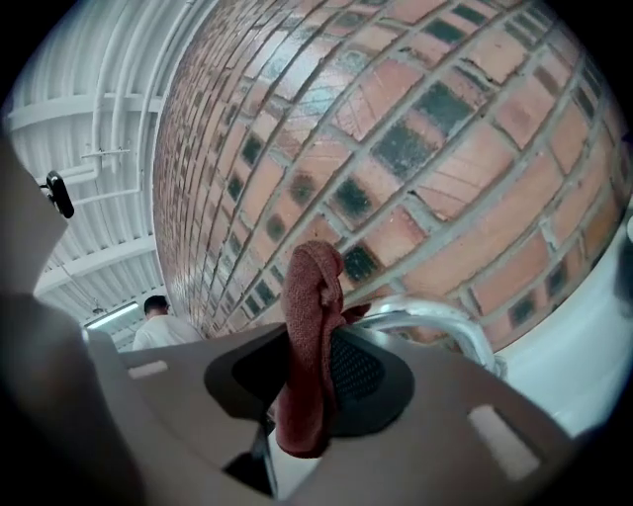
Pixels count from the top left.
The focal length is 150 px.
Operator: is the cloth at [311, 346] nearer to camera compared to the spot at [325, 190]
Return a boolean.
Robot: true
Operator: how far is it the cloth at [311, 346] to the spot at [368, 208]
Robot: The spot at [368, 208] lies at a distance from the cloth at [311, 346] of about 142 millimeters.
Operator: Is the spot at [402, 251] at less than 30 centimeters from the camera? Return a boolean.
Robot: true
